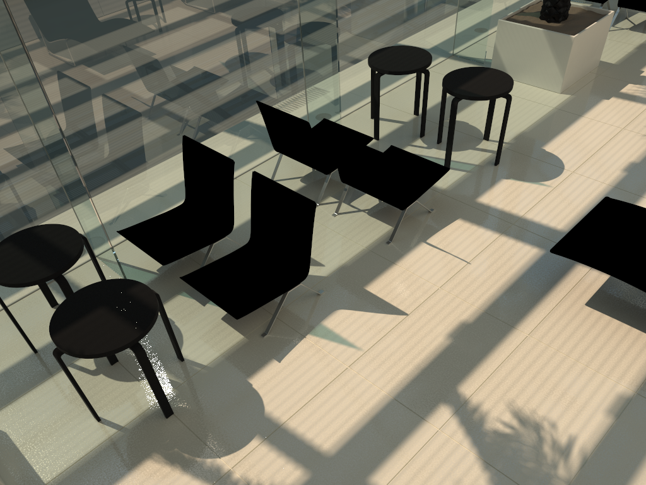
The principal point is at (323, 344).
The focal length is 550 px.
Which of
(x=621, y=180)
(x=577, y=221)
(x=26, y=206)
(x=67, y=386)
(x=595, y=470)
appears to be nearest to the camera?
(x=595, y=470)

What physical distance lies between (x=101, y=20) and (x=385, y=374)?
11.2 ft

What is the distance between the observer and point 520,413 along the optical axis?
12.2ft

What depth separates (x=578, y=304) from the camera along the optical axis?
4375 mm

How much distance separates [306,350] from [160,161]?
7.96ft

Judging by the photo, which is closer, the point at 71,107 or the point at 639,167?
the point at 71,107

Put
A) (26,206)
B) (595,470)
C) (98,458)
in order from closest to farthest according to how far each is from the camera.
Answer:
(595,470) → (98,458) → (26,206)

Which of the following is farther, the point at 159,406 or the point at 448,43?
the point at 448,43

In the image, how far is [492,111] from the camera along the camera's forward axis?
5861 millimetres

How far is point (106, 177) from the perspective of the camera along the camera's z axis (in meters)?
4.83

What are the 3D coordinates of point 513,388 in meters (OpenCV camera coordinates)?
(1.34, 0.30, 3.87)

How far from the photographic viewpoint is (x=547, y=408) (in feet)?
12.3

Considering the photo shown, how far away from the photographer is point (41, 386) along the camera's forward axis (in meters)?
4.14

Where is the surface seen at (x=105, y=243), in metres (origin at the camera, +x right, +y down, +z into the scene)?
(-1.84, -0.86, 4.67)

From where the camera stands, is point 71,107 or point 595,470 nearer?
point 595,470

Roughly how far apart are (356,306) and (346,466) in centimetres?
146

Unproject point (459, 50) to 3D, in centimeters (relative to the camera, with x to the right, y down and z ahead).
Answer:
(188, -405, 756)

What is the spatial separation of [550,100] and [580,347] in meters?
4.03

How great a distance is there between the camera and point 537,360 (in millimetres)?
4023

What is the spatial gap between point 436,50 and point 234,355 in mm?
5547

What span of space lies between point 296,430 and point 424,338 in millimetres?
1249

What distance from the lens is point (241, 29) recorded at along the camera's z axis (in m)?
5.08

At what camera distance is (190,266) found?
497 cm
